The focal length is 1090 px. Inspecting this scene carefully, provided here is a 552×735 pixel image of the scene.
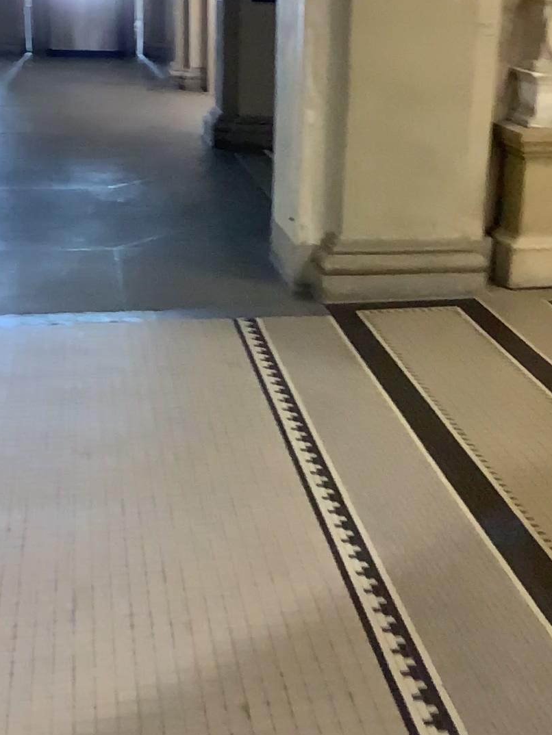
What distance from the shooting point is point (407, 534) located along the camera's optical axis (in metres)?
3.05

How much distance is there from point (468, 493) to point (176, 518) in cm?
87

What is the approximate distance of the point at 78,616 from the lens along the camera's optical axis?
2.65 metres

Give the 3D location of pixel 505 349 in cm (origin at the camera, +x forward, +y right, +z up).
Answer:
(443, 93, 7)

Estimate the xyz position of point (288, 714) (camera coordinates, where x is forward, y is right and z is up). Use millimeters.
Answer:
(2350, 28, -710)

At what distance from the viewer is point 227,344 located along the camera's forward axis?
4.38 m

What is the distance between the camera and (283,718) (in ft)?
7.66

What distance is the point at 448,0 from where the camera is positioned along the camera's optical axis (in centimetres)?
460

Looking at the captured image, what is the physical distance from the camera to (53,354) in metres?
4.22

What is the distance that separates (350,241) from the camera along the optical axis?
4954 millimetres

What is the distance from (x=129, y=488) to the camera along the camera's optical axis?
325 cm

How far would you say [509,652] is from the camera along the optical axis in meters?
2.56

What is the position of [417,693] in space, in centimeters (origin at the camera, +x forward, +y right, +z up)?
(240, 30, -69)
